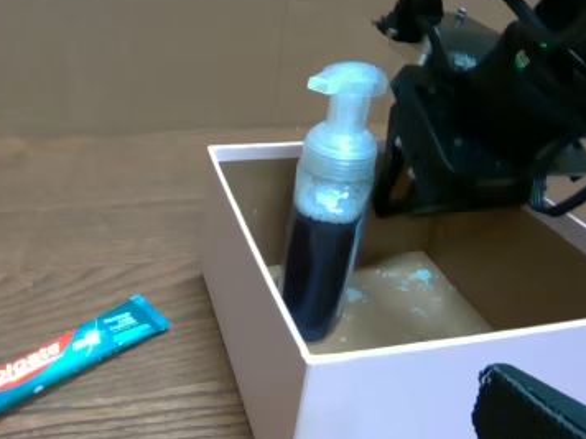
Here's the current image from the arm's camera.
### If the gripper moved sideways into the bottle at column 339, row 152, which side of the gripper, left or right, would lead into the contact, as the camera sees it?
Options: right | left
right

### If the wrist camera were remounted upside down, on which side of the bottle at column 339, row 152 would the gripper show up in its photos, left or right?
Options: left | right
right

